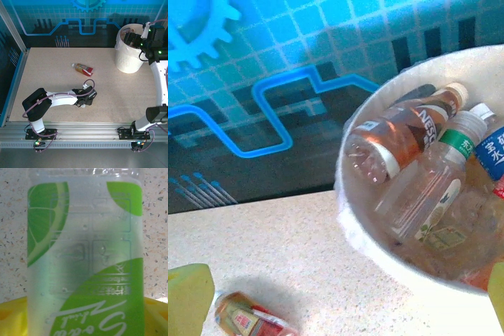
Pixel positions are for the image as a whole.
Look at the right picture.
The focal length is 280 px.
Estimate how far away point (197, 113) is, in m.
0.486
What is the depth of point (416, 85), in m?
0.327
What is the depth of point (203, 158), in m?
0.581
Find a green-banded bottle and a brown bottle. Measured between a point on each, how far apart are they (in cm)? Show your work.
Green-banded bottle: at (430, 185), depth: about 28.8 cm
Brown bottle: at (401, 131), depth: about 25.2 cm
Offset across the image: about 6.2 cm
Depth offset = 28.8 - 25.2 = 3.6 cm
Total distance = sqrt(offset across the image^2 + depth offset^2) = sqrt(6.2^2 + 3.6^2) = 7.2 cm
